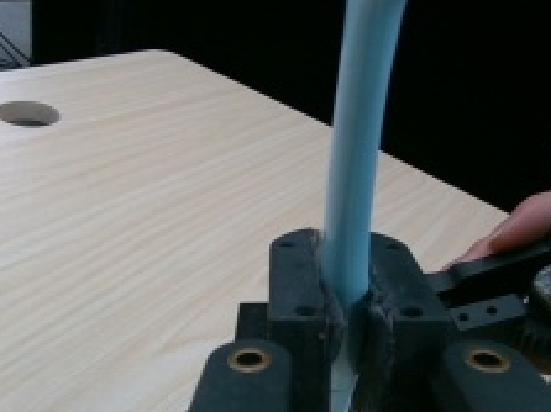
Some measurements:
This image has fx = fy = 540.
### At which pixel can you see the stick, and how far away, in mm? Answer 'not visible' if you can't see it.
(349, 225), 83 mm

